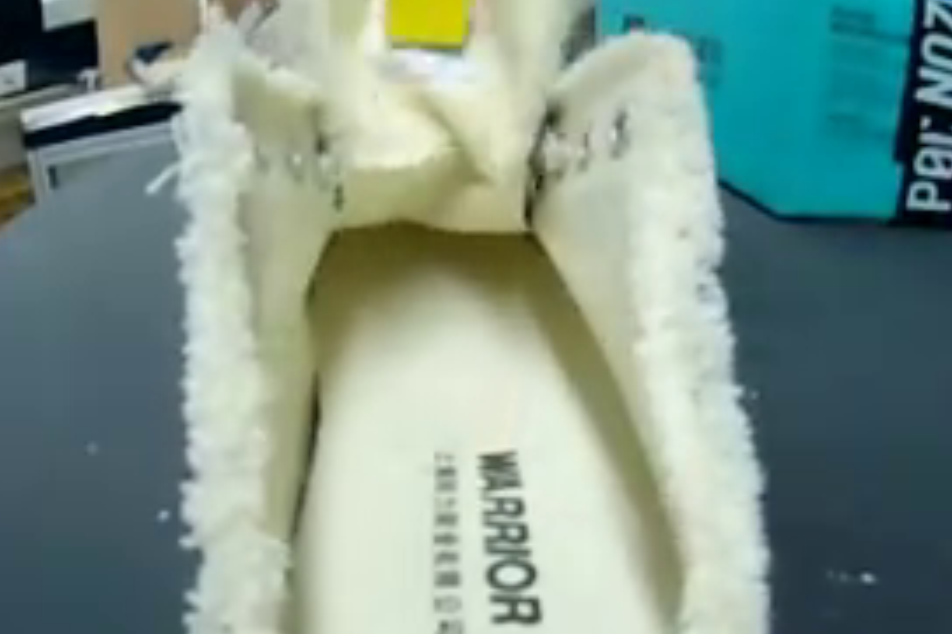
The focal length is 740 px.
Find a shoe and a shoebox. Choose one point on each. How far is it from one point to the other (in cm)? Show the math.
Shoe: at (477, 625), depth ≈ 10.5 cm
Shoebox: at (866, 92), depth ≈ 33.7 cm
Offset in the image plane ≈ 30.2 cm
Depth offset = 33.7 - 10.5 = 23.2 cm
Total distance = sqrt(offset in the image plane^2 + depth offset^2) = sqrt(30.2^2 + 23.2^2) = 38.1 cm
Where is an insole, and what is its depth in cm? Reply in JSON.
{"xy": [484, 555], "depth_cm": 11.9}
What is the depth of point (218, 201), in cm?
10.0
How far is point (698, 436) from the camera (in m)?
0.093
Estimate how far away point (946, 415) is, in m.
0.206
